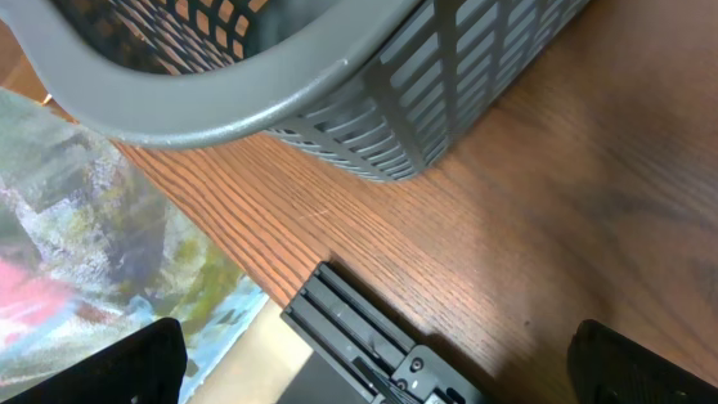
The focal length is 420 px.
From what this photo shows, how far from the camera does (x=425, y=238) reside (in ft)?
1.175

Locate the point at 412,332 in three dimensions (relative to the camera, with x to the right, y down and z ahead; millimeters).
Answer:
(44, 108, 346)

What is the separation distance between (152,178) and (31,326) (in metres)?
0.217

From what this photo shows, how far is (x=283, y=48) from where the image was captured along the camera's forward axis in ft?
0.386

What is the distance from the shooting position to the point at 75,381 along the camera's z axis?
6.7cm

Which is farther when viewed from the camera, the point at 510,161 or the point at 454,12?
the point at 510,161

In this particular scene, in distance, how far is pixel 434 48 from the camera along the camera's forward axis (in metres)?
0.161

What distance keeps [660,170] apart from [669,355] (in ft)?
0.453

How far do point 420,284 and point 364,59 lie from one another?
0.269 m

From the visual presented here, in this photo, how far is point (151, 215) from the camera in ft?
1.490

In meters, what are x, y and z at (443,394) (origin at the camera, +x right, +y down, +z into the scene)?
(0.061, 0.139, 0.302)

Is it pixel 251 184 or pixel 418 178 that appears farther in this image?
pixel 251 184

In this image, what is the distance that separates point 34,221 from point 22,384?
178 mm

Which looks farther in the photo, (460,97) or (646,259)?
(646,259)

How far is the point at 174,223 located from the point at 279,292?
0.479 ft

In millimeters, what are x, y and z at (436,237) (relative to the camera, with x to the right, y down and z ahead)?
(67, 30, 356)

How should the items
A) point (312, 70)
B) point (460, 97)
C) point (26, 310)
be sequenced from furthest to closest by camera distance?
point (26, 310) > point (460, 97) > point (312, 70)

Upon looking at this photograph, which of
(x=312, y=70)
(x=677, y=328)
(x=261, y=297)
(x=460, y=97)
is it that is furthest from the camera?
(x=261, y=297)

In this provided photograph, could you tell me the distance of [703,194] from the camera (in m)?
0.305

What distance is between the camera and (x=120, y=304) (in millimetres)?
443

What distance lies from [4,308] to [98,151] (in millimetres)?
206

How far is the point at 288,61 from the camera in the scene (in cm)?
11.6

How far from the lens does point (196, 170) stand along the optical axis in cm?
43.8
